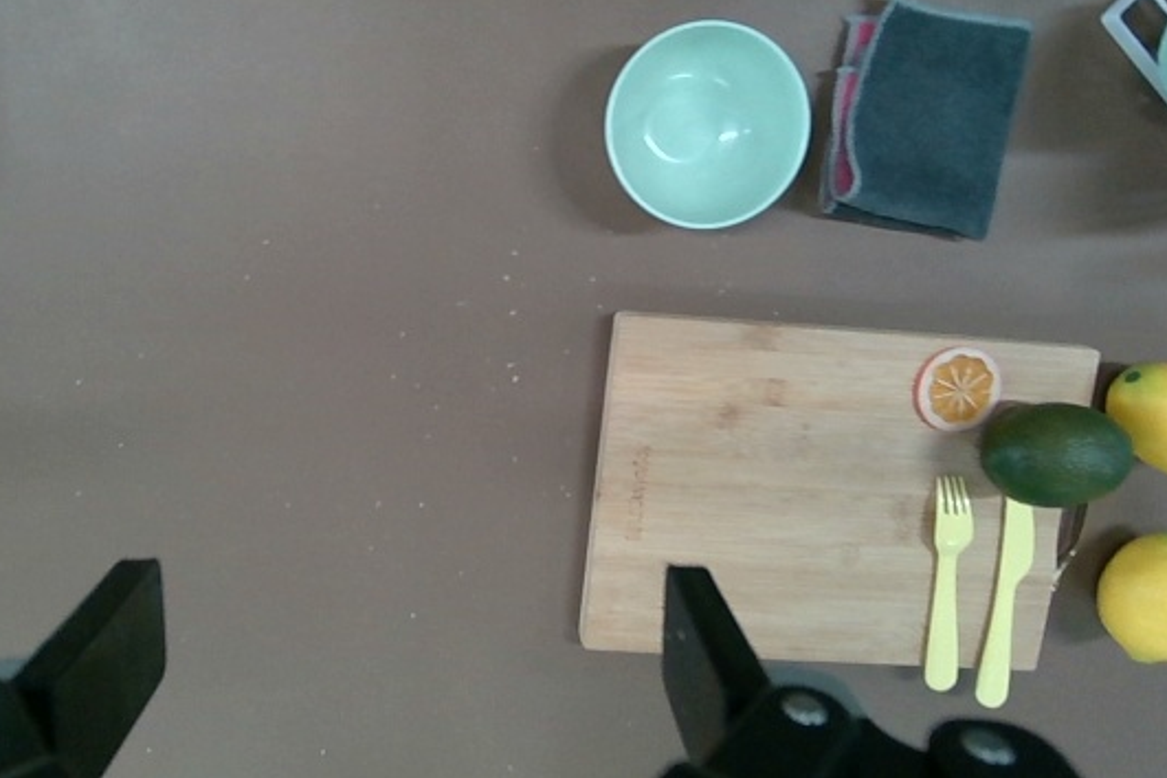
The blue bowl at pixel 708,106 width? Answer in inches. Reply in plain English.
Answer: The breadth of the blue bowl at pixel 708,106 is about 4.7 inches.
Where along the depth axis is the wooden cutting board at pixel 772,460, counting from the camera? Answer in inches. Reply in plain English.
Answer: The range from the camera to the wooden cutting board at pixel 772,460 is 22.5 inches.
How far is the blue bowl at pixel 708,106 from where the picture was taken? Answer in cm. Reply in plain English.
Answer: The camera sees the blue bowl at pixel 708,106 at a depth of 53.1 centimetres.
